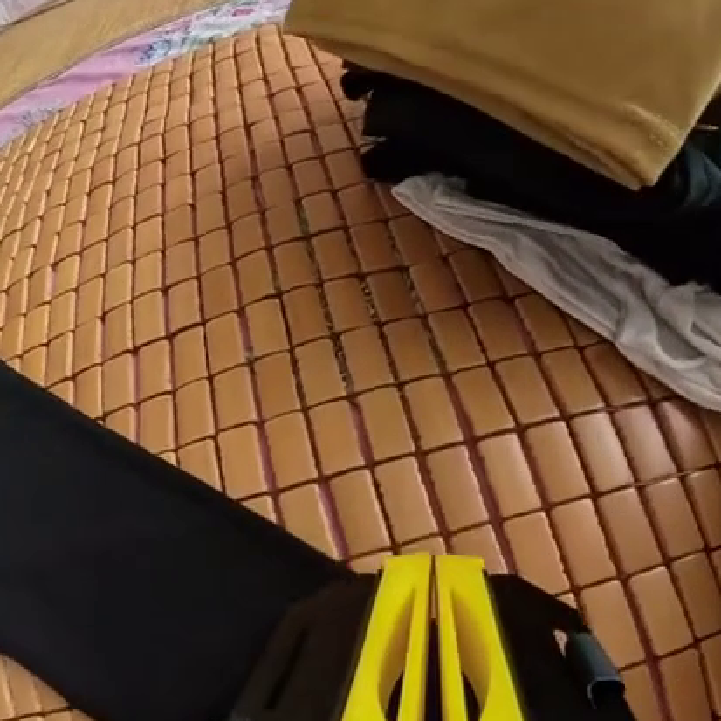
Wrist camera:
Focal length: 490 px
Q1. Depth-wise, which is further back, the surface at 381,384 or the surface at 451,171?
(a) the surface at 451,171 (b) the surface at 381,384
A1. (a) the surface at 451,171

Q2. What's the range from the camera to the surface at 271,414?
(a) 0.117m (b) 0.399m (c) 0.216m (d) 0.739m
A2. (c) 0.216m

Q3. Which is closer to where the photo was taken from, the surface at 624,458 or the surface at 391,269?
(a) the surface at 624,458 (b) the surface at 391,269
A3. (a) the surface at 624,458

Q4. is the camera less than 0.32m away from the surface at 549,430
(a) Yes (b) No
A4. (a) Yes

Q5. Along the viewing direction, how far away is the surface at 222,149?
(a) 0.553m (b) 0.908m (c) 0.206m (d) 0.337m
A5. (d) 0.337m

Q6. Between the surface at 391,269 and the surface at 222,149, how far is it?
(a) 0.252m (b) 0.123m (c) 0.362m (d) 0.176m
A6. (d) 0.176m

